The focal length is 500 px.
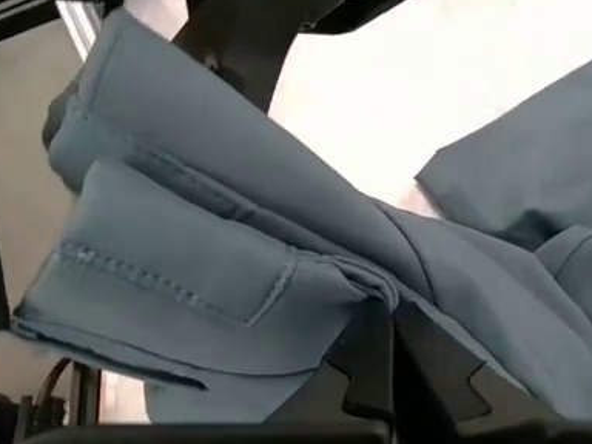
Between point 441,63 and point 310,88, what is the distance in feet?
0.301

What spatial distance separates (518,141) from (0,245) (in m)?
1.604

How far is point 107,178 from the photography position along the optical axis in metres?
0.099

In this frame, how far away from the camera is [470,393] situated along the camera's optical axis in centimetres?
6.3

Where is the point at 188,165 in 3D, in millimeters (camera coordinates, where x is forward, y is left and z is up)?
(103, 21, 11)

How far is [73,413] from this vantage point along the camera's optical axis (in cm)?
30.6

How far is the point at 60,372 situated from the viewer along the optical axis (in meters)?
0.318

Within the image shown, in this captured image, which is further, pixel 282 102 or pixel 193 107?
pixel 282 102

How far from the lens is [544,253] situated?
0.728ft

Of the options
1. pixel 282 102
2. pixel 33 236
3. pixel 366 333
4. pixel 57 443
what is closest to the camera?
pixel 57 443

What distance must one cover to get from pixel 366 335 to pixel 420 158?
0.236 metres

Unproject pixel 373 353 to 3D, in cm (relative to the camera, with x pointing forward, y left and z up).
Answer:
(7.6, -1.2, -2.0)

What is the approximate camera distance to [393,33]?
35.0 centimetres

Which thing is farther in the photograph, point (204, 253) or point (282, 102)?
point (282, 102)

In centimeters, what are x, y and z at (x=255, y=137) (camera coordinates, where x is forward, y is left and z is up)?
(10.6, 0.8, 1.8)

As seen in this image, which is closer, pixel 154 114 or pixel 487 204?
pixel 154 114

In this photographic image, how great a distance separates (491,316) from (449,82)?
9.11 inches

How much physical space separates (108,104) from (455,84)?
0.878 ft

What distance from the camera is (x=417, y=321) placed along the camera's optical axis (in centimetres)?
9.0

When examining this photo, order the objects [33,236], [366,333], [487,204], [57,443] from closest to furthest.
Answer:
1. [57,443]
2. [366,333]
3. [487,204]
4. [33,236]

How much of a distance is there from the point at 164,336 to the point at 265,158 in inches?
1.73

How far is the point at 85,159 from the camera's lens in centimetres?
10.0

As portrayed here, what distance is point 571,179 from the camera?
242 millimetres
